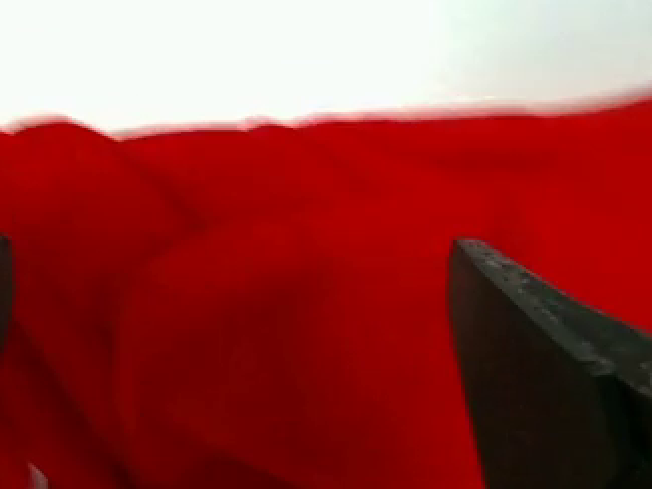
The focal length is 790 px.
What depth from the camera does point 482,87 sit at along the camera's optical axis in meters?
0.254

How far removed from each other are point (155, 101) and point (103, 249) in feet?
0.155

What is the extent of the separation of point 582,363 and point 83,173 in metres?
0.160

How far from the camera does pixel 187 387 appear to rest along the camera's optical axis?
0.222 m

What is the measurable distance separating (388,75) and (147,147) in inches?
3.09

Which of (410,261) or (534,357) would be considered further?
(410,261)

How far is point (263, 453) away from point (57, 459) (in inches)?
2.26

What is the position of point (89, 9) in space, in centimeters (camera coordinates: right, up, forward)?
(-7.0, 7.0, 22.3)

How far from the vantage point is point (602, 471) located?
8.8 cm

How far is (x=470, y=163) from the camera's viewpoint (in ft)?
0.812

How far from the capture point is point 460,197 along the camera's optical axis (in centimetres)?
24.5

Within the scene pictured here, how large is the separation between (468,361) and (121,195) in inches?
4.59

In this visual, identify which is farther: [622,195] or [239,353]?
[622,195]

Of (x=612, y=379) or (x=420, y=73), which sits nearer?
(x=612, y=379)

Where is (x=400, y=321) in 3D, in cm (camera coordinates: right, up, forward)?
(2.2, -2.2, 24.0)

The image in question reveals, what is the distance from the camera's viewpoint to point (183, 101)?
0.231 m

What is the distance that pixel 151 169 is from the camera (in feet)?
0.730

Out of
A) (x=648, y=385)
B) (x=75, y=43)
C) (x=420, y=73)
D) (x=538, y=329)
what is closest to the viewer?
(x=648, y=385)

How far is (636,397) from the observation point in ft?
0.265

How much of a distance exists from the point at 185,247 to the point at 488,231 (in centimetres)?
9.3

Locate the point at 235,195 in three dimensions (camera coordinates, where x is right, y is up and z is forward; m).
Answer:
(-0.026, 0.014, 0.229)

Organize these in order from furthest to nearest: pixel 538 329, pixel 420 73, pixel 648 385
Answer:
pixel 420 73 → pixel 538 329 → pixel 648 385

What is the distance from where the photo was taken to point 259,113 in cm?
23.7
